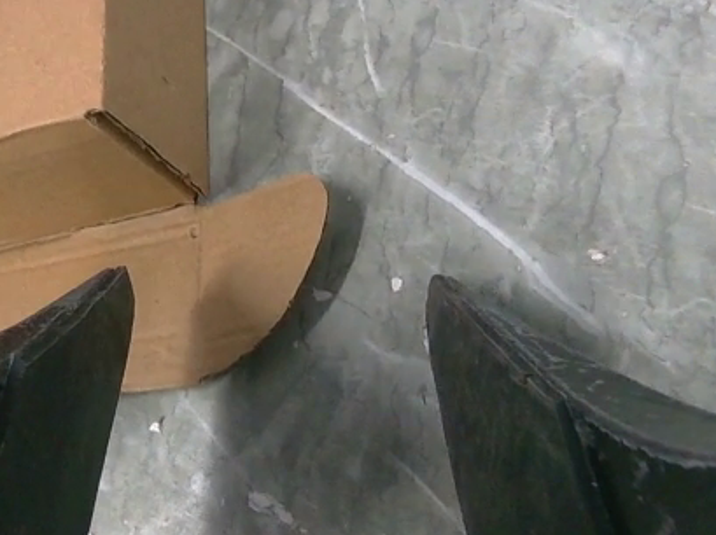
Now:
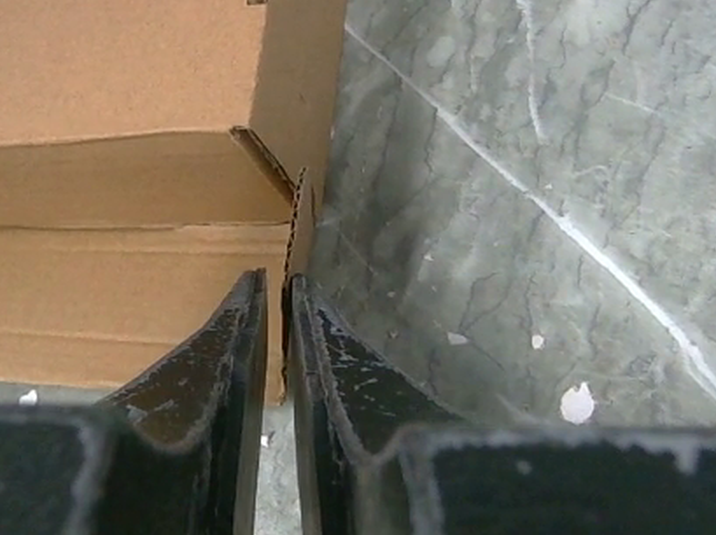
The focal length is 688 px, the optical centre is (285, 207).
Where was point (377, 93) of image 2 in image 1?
[226, 75]
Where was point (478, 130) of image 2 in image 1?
[322, 93]
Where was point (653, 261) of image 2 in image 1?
[492, 189]
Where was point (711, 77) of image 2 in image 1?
[525, 9]
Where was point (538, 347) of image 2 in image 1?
[397, 289]
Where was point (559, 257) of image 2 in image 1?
[407, 201]
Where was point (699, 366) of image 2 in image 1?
[541, 279]
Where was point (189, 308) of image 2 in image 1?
hidden
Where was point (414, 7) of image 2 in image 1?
out of view
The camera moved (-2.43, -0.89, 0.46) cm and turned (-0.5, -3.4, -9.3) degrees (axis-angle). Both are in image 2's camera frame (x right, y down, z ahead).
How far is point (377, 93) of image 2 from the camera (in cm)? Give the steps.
Same point in image 1: (226, 75)
Lens distortion: small
Without the rotation = (226, 75) rotated by (0.5, 3.4, 9.3) degrees = (289, 65)
Parallax in x = 289 − 377 = -88 px
Pixels from centre = 289 − 285 = 4 px
Depth = (focal length × move right − pixels from centre × move ahead) ÷ parallax = (688 × (-2.43) − 4 × 0.46) ÷ (-88) = (-1671.84 − 1.84) ÷ (-88) = -1673.68 ÷ (-88) = 19.0 cm
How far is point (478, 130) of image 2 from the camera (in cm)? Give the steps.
Same point in image 1: (322, 93)
Lens distortion: small
Without the rotation = (322, 93) rotated by (0.5, 3.4, 9.3) degrees = (382, 97)
Parallax in x = 382 − 478 = -96 px
Pixels from centre = 382 − 285 = 97 px
Depth = (focal length × move right − pixels from centre × move ahead) ÷ parallax = (688 × (-2.43) − 97 × 0.46) ÷ (-96) = (-1671.84 − 44.62) ÷ (-96) = -1716.46 ÷ (-96) = 17.9 cm
